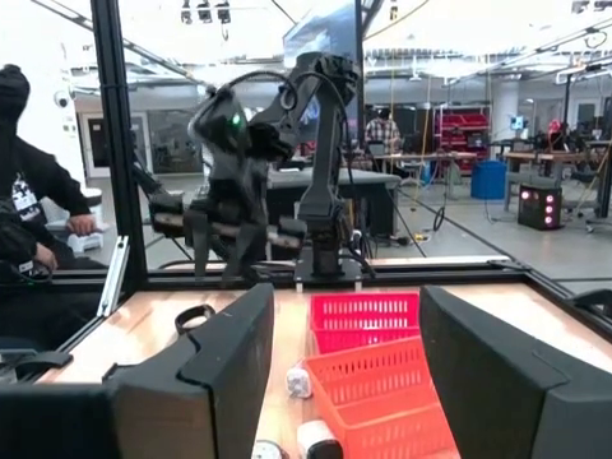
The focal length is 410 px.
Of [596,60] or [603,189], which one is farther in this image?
[596,60]

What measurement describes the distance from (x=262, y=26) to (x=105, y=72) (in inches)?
139.74

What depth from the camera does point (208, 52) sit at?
3875 mm

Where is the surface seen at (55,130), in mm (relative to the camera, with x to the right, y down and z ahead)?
(-1803, -710, 2981)

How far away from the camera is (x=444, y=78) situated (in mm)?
4380

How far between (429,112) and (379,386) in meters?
4.16

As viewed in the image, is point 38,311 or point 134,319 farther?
point 38,311

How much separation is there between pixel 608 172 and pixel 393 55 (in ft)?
7.81

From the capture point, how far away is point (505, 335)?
0.248ft

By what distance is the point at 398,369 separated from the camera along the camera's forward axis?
45.8cm

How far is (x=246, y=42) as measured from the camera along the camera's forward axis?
3883 mm

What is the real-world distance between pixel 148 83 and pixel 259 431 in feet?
13.08

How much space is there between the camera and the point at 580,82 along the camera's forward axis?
14.334 ft

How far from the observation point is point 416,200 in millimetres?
4447

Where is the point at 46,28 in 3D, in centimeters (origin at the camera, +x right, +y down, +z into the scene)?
(-190.5, -147.4, 304.0)

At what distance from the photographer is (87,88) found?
134.10 inches

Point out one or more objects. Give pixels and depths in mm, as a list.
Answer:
- table (241,334): 76 mm

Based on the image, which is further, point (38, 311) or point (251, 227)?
point (38, 311)
